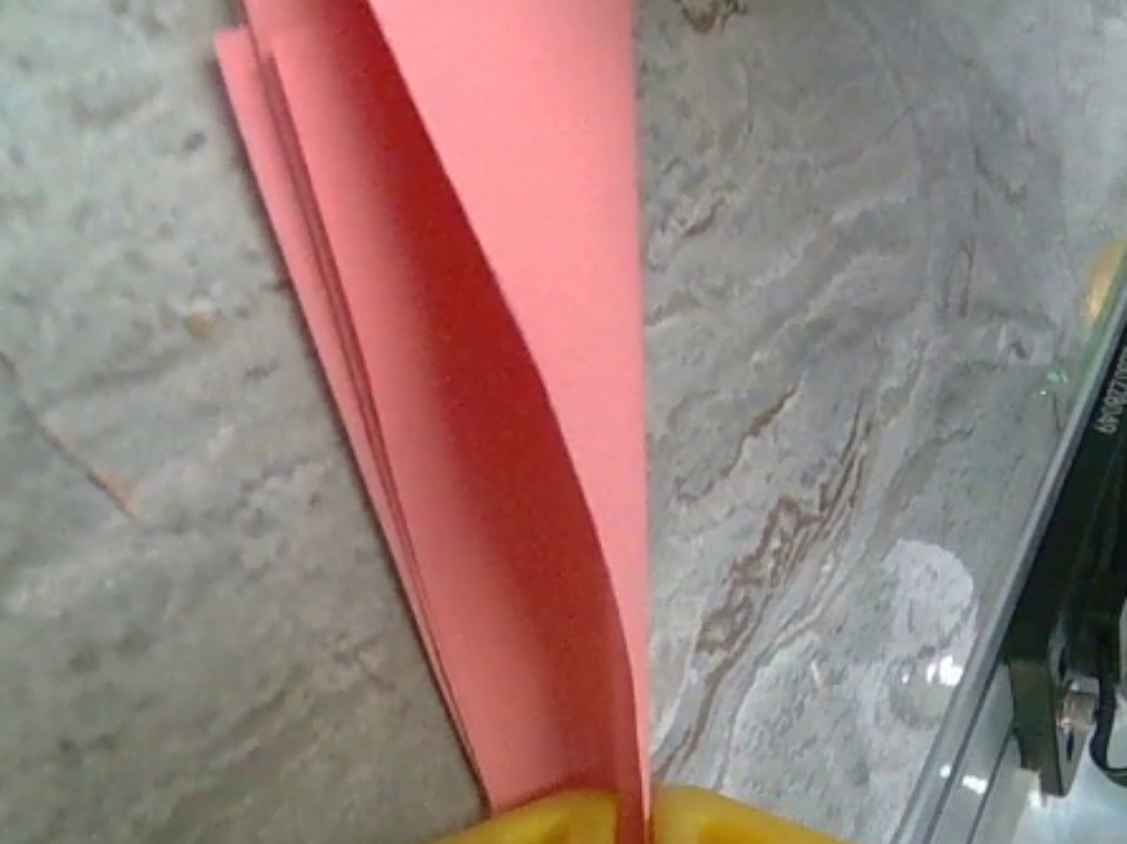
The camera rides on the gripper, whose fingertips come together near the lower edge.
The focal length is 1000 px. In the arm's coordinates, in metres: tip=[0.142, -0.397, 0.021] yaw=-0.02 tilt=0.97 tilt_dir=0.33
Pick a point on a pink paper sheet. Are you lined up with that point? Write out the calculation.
Pink paper sheet: at (430, 77)
Where the gripper would land if it went straight down: (555, 813)
Offset right in the picture ≈ -0.017 m
Offset up in the picture ≈ 0.067 m
Picture right, in the arm's axes = (cos(yaw), sin(yaw)) = (cos(-0.02), sin(-0.02)) = (1.000, -0.020)
Picture up, in the arm's axes = (-sin(yaw), cos(yaw)) = (0.020, 1.000)
Move = offset right * picture right + offset up * picture up = -0.017 * (1.000, -0.020) + 0.067 * (0.020, 1.000) = (-0.016, 0.067) m
Goal = tip + move = (0.142, -0.397) + (-0.016, 0.067) = (0.126, -0.330) m
Distance to move = sqrt((-0.016)^2 + 0.067^2) = 0.069 m
Lined up (within 0.02 m)? 0.069 >= 0.02, so no
